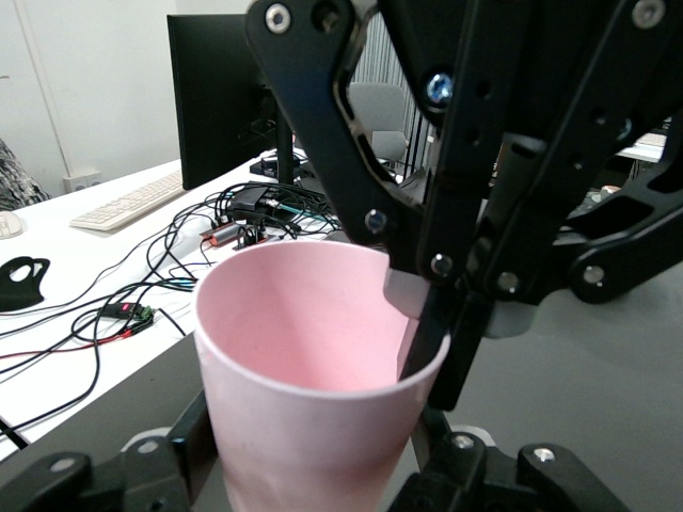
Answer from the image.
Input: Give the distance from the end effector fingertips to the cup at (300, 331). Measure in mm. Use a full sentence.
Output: The separation between the fingertips and the cup at (300, 331) measures 39 mm.
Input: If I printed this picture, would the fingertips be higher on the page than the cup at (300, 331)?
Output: No.
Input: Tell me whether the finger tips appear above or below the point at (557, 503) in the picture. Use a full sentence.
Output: In the picture, the finger tips are above the point at (557, 503).
